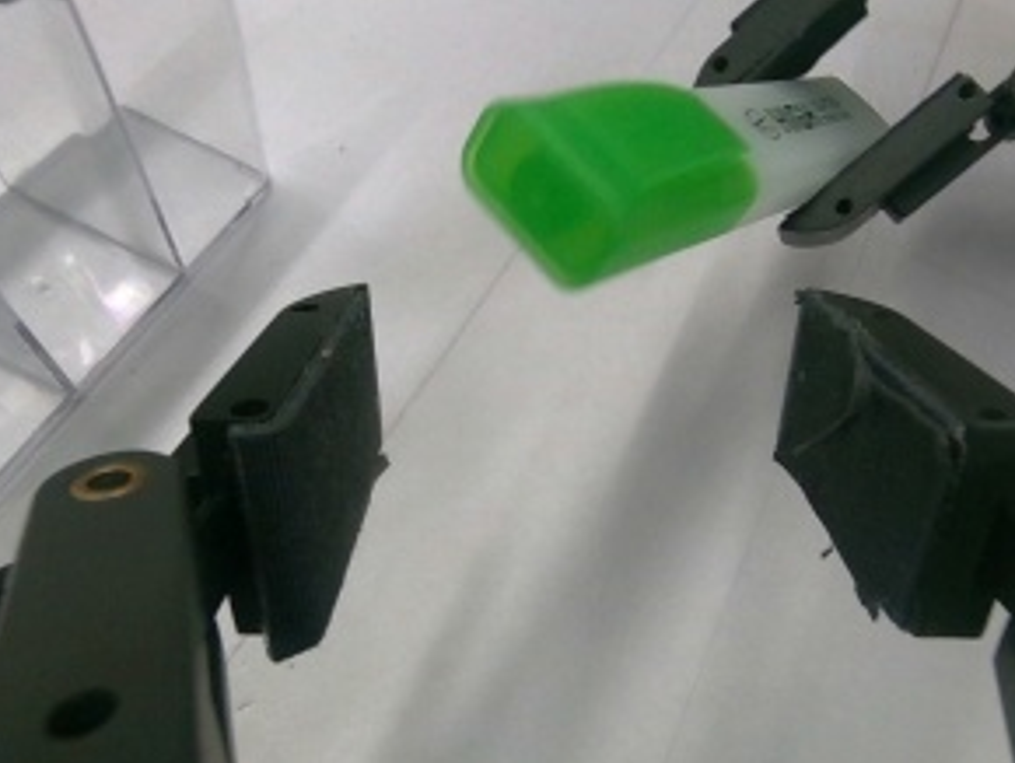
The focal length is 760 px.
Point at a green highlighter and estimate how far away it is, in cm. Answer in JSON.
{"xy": [617, 169], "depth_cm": 9.8}
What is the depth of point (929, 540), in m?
0.08
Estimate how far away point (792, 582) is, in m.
0.19
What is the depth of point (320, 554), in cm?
8.7
